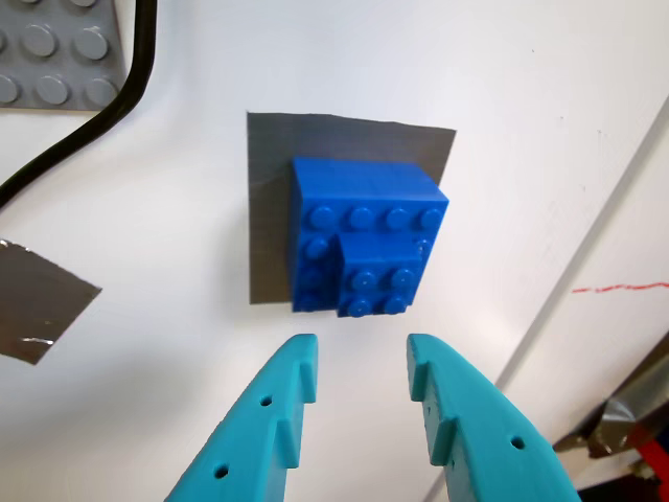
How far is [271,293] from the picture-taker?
109mm

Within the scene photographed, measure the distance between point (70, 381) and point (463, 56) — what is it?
5.12 inches

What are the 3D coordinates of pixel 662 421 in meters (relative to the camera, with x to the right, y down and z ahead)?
(0.192, 0.083, 0.223)

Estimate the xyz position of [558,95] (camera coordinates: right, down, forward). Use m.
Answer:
(0.055, -0.042, 0.093)

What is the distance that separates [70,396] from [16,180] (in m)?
0.072

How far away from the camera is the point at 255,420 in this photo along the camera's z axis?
8.4 cm

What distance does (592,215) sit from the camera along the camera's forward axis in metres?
0.121

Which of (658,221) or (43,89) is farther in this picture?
(658,221)

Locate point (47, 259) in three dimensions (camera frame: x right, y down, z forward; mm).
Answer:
(-61, -3, 89)

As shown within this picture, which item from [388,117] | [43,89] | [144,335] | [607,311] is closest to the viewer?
[43,89]

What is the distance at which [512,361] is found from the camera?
0.543ft

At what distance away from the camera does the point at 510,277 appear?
0.130 meters

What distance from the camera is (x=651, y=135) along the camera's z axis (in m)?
0.107

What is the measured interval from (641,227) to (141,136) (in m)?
0.149

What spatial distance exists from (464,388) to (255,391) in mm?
48

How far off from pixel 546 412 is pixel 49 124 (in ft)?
0.789

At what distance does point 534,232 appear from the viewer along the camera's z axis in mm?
119

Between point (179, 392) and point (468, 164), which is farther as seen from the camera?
point (179, 392)

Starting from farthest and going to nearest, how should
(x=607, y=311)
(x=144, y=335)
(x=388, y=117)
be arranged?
(x=607, y=311) → (x=144, y=335) → (x=388, y=117)

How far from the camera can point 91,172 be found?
79 mm

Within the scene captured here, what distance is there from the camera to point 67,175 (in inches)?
3.07

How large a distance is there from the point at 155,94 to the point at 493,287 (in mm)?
112
